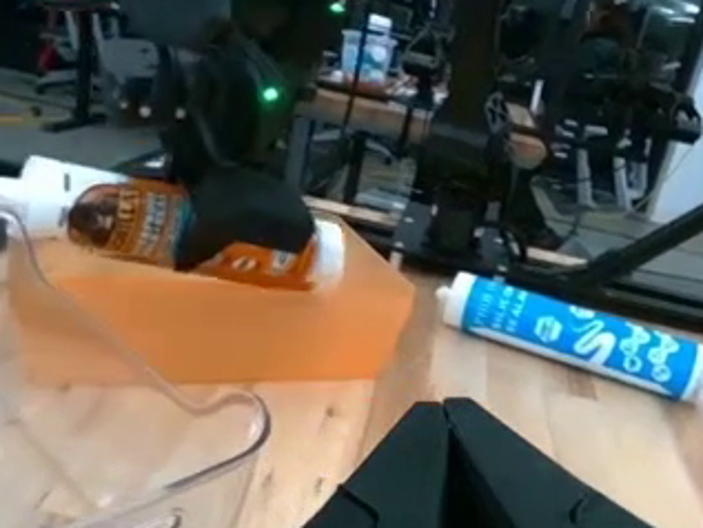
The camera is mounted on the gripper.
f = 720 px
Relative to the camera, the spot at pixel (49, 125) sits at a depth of 368 cm.
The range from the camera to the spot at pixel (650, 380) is 59 cm.
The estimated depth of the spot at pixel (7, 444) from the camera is 37 cm.
